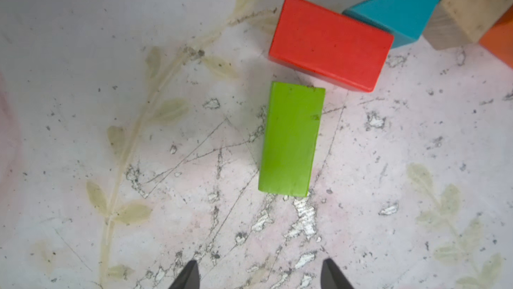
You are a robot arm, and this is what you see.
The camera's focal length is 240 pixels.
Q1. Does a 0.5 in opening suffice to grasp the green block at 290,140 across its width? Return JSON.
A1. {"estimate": false}

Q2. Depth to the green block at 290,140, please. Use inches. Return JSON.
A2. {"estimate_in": 5.2}

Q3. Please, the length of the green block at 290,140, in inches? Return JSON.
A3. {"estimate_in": 2.3}

